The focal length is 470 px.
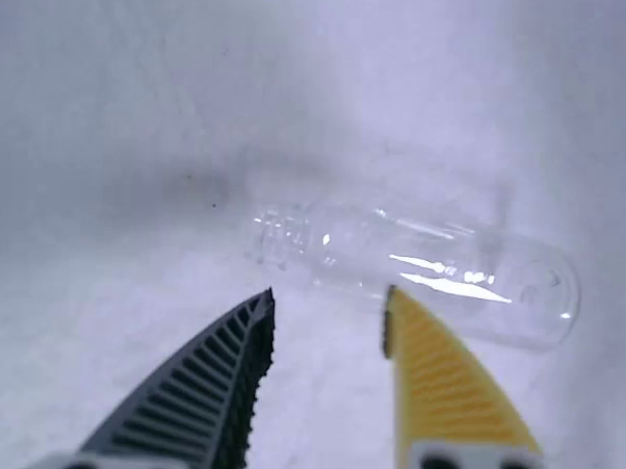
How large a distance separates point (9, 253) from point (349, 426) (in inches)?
4.98

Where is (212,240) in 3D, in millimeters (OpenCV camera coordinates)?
(-33, 2, 156)

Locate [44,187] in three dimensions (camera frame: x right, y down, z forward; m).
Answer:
(-0.079, -0.014, 0.139)

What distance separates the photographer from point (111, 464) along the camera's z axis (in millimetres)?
73

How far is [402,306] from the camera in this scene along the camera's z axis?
5.00 inches

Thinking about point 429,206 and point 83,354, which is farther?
point 429,206

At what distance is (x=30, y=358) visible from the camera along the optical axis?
13.8cm

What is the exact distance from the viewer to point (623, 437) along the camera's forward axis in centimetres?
21.9

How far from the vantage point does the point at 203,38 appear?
155mm

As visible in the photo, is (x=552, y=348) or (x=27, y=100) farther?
(x=552, y=348)

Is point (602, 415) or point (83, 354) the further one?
point (602, 415)

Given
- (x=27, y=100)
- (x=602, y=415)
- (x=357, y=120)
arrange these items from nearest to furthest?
(x=27, y=100)
(x=357, y=120)
(x=602, y=415)

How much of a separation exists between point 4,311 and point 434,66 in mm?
169

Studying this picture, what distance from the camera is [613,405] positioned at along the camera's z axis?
217 millimetres

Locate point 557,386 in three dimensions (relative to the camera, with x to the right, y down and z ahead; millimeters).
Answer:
(107, 66, 205)

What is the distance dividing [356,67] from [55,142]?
104 millimetres

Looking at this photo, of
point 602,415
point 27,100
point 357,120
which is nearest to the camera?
point 27,100

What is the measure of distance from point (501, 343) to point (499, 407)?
0.12 metres

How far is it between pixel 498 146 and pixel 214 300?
0.13 meters

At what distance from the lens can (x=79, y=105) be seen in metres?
0.14

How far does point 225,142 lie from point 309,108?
0.03 metres

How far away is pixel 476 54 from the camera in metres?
0.19

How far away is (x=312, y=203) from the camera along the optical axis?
0.17 m
